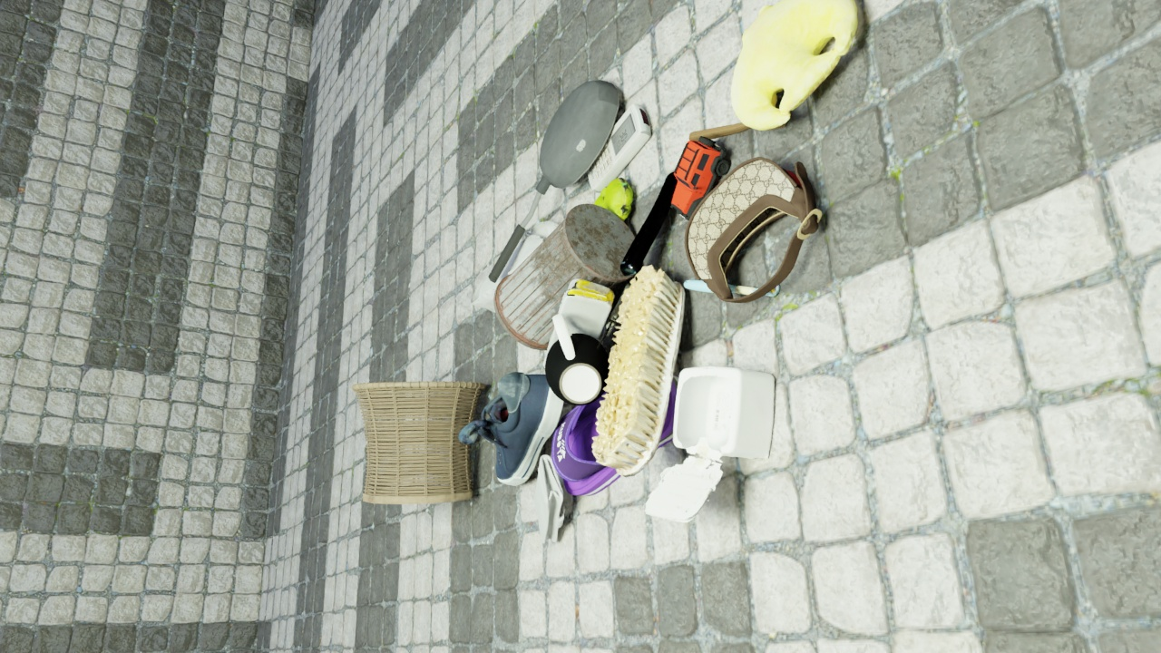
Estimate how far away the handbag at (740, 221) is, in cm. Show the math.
Opposite edges: (804, 166), (696, 275)
Physical size across the line of sight ≈ 16.8 cm
Size in pixels = √((804 − 696)² + (275 − 166)²) = 153 px
Focal length ≈ 830 px
Distance = focal length × physical size / size in pixels = 830 × 16.8 / 153 = 91.1 cm
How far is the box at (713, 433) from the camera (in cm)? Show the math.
Opposite edges: (729, 367), (688, 522)
Physical size across the line of sight ≈ 17.4 cm
Size in pixels = √((729 − 688)² + (522 − 367)²) = 160 px
Distance = focal length × physical size / size in pixels = 830 × 17.4 / 160 = 90.3 cm
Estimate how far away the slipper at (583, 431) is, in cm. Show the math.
Opposite edges: (551, 459), (675, 400)
Physical size across the line of sight ≈ 17.9 cm
Size in pixels = √((675 − 551)² + (459 − 400)²) = 137 px
Distance = focal length × physical size / size in pixels = 830 × 17.9 / 137 = 108.4 cm
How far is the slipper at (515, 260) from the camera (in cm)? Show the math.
Opposite edges: (540, 221), (475, 309)
Physical size across the line of sight ≈ 17.8 cm
Size in pixels = √((540 − 475)² + (309 − 221)²) = 109 px
Distance = focal length × physical size / size in pixels = 830 × 17.8 / 109 = 135.5 cm
